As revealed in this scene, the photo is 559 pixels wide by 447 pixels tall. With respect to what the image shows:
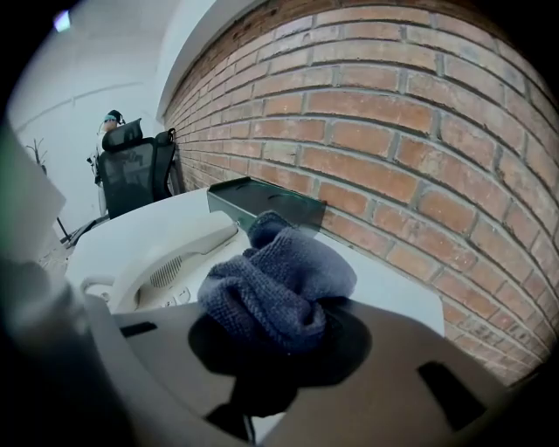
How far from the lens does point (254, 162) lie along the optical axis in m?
0.381

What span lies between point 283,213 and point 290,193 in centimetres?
9.6

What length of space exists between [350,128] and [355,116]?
0.024 m

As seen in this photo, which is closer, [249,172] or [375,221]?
[375,221]

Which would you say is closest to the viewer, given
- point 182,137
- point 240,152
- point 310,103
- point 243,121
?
point 310,103

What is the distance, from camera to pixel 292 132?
26.6 cm

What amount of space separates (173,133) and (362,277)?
183.9 cm

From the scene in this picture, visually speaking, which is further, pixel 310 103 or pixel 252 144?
pixel 252 144

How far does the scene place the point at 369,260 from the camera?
9.54 inches

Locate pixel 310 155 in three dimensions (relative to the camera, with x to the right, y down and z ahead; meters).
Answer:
(0.061, -0.142, 0.261)

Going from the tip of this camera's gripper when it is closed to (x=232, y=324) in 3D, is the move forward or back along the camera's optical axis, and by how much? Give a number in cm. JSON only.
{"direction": "back", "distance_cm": 5.1}

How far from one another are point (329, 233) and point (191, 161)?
101.8 cm

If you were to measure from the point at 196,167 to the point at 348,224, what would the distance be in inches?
36.65

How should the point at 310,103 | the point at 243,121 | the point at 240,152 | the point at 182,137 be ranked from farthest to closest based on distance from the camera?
1. the point at 182,137
2. the point at 240,152
3. the point at 243,121
4. the point at 310,103

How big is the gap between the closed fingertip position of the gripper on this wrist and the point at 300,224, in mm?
130

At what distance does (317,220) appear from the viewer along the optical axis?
0.905 feet

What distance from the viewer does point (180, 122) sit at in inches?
30.67

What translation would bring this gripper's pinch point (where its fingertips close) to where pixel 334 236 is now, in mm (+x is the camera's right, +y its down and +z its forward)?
(127, -21, 185)

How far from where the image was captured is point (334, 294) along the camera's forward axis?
76 millimetres

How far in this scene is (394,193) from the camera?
18.3cm

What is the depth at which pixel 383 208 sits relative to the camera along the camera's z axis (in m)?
0.203

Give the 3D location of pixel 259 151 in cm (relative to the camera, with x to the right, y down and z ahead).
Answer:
(-6.4, -20.3, 34.9)

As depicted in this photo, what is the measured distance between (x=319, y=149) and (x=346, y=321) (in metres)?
0.278

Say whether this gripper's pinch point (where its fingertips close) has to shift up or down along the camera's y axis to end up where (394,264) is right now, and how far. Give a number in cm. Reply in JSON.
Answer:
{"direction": "down", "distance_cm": 3.4}

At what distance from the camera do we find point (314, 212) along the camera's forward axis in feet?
0.815

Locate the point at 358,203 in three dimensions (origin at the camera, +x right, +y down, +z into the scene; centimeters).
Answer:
(14.7, -3.6, 23.2)

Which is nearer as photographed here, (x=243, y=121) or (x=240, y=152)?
(x=243, y=121)
